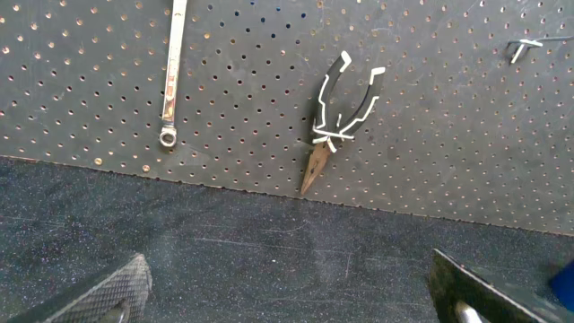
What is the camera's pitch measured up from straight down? 59 degrees.
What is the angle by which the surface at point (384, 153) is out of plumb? 8 degrees.
